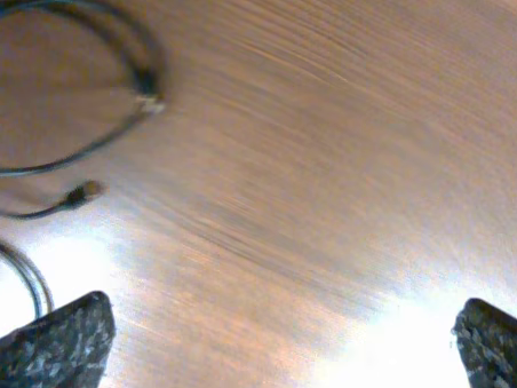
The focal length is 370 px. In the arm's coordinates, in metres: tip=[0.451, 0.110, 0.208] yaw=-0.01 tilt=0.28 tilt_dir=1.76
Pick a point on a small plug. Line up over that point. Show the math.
Small plug: at (90, 189)
Going straight down, the gripper lands at: (307, 176)
Gap right in the image ≈ -0.190 m
Gap up in the image ≈ -0.016 m
Image right, in the arm's axes = (cos(yaw), sin(yaw)) = (cos(-0.01), sin(-0.01)) = (1.000, -0.010)
Image up, in the arm's axes = (-sin(yaw), cos(yaw)) = (0.010, 1.000)
Move = gap right × image right + gap up × image up = -0.190 × (1.000, -0.010) + (-0.016) × (0.010, 1.000) = (-0.190, -0.014) m
New position = tip + move = (0.451, 0.110) + (-0.190, -0.014) = (0.261, 0.096) m
Length of the move = √((-0.190)² + (-0.014)²) = 0.191 m
Lined up to begin with (within 0.02 m)? 0.191 ≥ 0.02, so no
